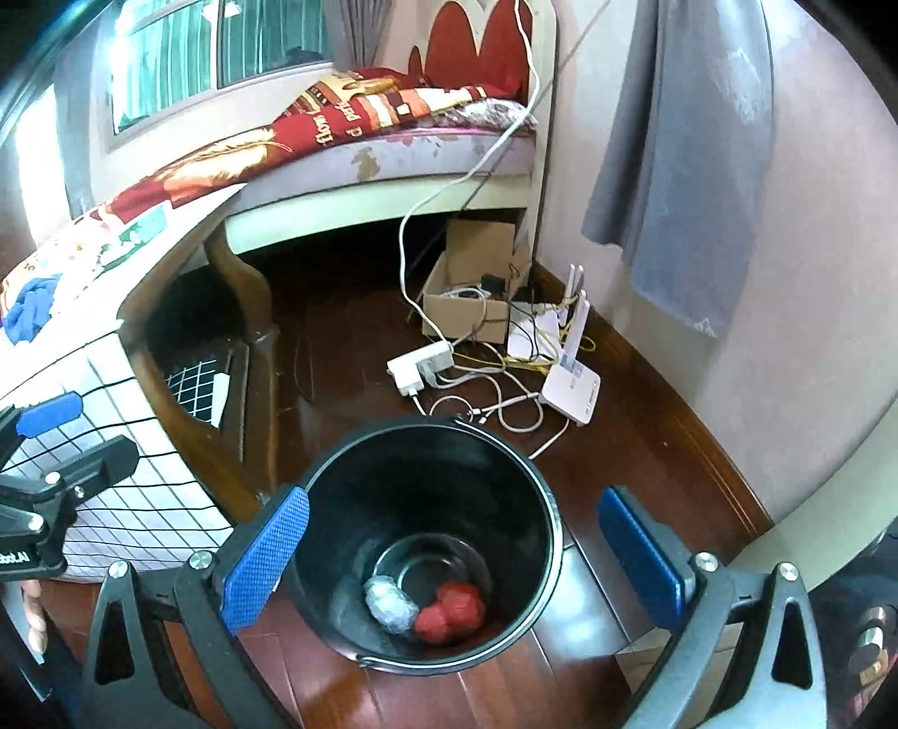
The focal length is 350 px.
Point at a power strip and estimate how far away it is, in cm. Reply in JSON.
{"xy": [421, 362], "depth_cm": 68.4}
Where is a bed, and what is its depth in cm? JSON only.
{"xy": [393, 152], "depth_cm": 61.8}
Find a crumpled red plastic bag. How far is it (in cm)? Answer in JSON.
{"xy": [452, 610], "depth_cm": 36.7}
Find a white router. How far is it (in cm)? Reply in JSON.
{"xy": [573, 393], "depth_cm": 65.2}
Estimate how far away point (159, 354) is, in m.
0.624
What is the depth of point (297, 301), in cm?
96.6
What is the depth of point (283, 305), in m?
0.954
